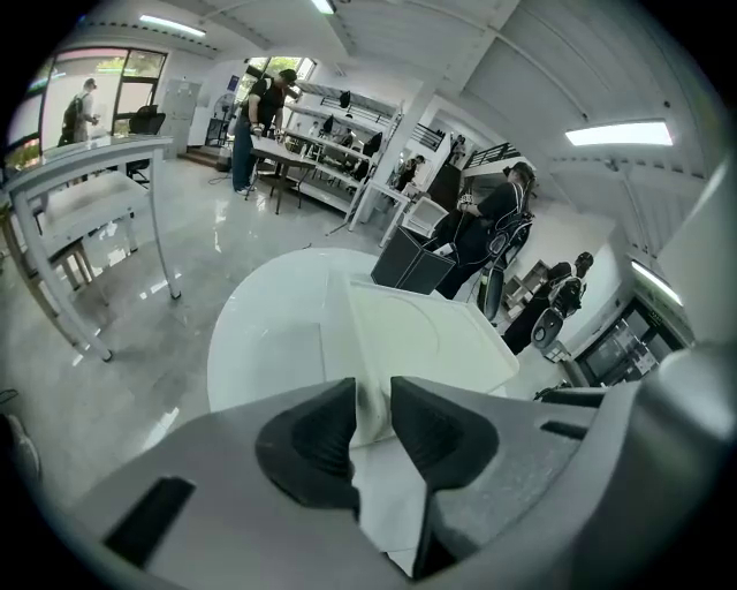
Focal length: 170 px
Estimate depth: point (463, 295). Close to 8.7 ft.
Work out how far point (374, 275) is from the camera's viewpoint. 1.1 ft, roughly.
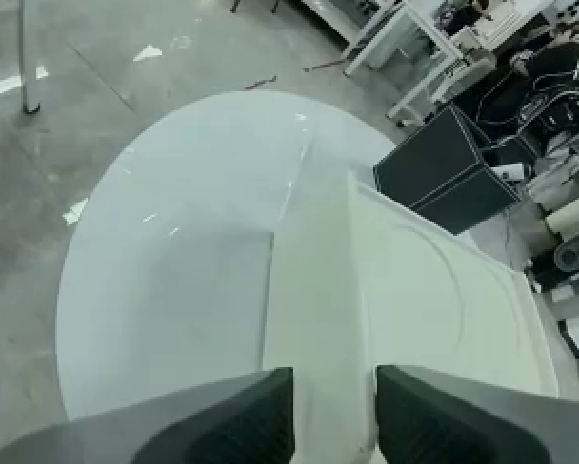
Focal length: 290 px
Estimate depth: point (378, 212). Close to 0.5 ft.
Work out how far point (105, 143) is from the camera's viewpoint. 3.1 ft, roughly.
